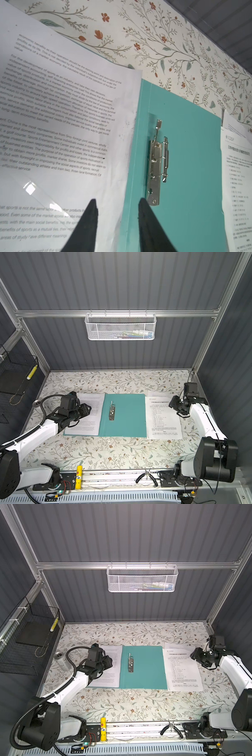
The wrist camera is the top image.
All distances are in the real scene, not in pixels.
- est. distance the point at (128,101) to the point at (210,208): 28cm.
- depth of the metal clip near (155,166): 25cm.
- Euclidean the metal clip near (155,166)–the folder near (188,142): 11cm.
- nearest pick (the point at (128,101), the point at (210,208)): The point at (128,101).
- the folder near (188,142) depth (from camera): 31cm.
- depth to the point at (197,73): 38cm.
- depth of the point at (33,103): 17cm.
